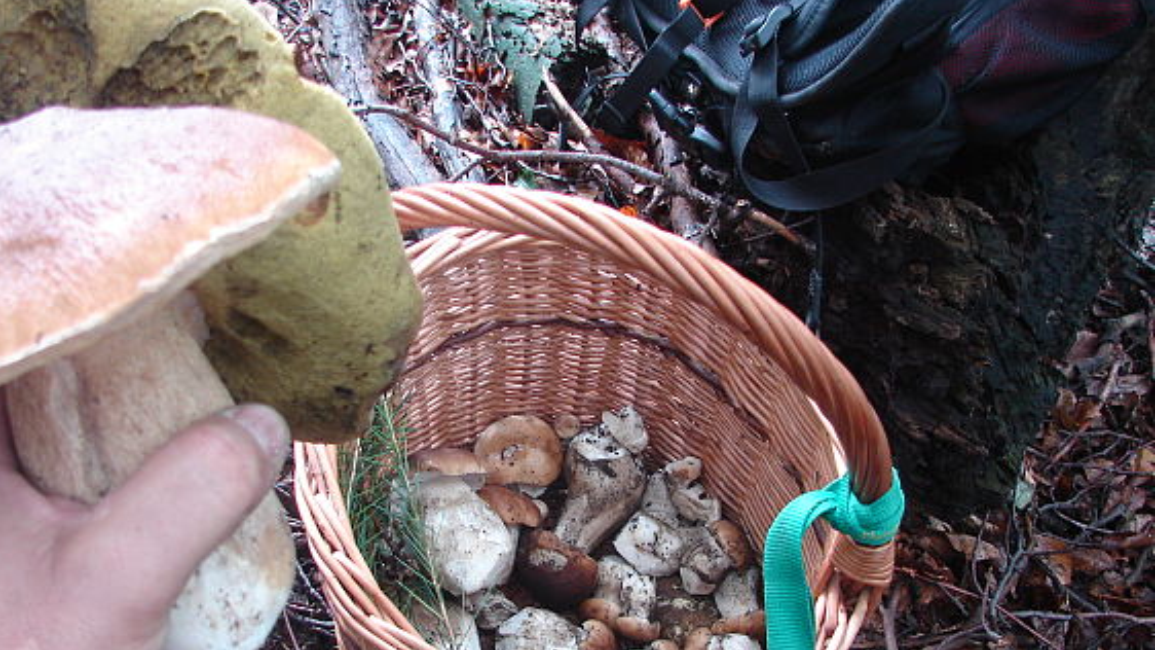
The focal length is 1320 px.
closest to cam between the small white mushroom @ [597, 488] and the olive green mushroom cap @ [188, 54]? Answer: The olive green mushroom cap.
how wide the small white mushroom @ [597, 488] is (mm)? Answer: Roughly 45 millimeters.
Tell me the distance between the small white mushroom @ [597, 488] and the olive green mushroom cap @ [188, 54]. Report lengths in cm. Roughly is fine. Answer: Roughly 40 centimeters.
